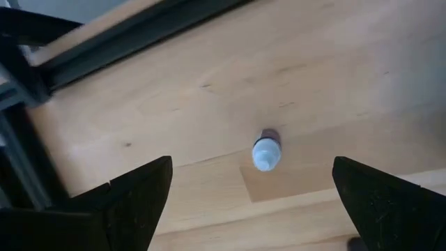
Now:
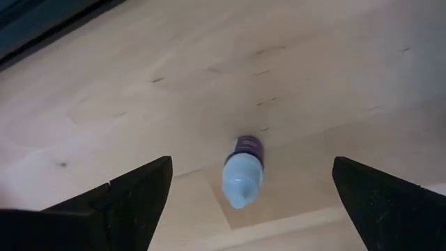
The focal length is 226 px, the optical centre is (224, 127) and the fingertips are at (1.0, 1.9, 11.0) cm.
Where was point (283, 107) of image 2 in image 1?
[298, 109]
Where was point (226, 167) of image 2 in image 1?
[255, 147]
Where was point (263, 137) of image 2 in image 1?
[282, 130]
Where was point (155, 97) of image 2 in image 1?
[203, 98]
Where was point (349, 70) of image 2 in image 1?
[348, 85]
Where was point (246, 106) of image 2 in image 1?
[270, 107]
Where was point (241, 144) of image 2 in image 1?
[265, 133]
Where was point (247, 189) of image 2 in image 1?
[270, 159]
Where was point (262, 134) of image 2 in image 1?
[281, 128]
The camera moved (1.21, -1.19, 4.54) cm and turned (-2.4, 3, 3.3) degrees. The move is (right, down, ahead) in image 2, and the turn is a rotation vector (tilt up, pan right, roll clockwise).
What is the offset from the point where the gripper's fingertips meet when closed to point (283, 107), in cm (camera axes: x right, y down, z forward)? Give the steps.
In image 1: (298, 109)
Lens distortion: small
With the camera's turn undone = (298, 109) rotated by (2.4, -3, -3.3) degrees = (284, 96)
Shift in y = 96 − 107 = -11 px
Pixels from centre = 96 − 127 = -31 px
Depth = (focal length × move down − pixels from centre × move ahead) / shift = (226 × (-1.19) − (-31) × 4.54) / (-11) = (-268.94 − (-140.74)) / (-11) = -128.2 / (-11) = 11.7 cm
Right of the camera = (x − centre x) × depth / focal length = (283 − 224) × 11.7 / 226 = 3.1 cm
Down from the camera = (y − centre y) × depth / focal length = (107 − 127) × 11.7 / 226 = -1.0 cm
From the fingertips = (right, down, depth) − fingertips = (3.1, -1.0, 11.7) − (1.0, 1.9, 11.0) = (2.1, -2.9, 0.7) cm
Between the fingers? no
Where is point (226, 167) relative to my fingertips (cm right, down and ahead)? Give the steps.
In image 1: (255, 147)
Lens distortion: small
With the camera's turn undone = (255, 147) rotated by (2.4, -3, -3.3) degrees = (244, 136)
Shift in y = 136 − 167 = -31 px
Pixels from centre = 136 − 127 = 9 px
Depth = (focal length × move down − pixels from centre × move ahead) / shift = (226 × (-1.19) − 9 × 4.54) / (-31) = (-268.94 − 40.86) / (-31) = -309.8 / (-31) = 10.0 cm
Right of the camera = (x − centre x) × depth / focal length = (226 − 224) × 10.0 / 226 = 0.1 cm
Down from the camera = (y − centre y) × depth / focal length = (167 − 127) × 10.0 / 226 = 1.8 cm
From the fingertips = (right, down, depth) − fingertips = (0.1, 1.8, 10.0) − (1.0, 1.9, 11.0) = (-0.9, -0.1, -1.0) cm
Between the fingers? yes
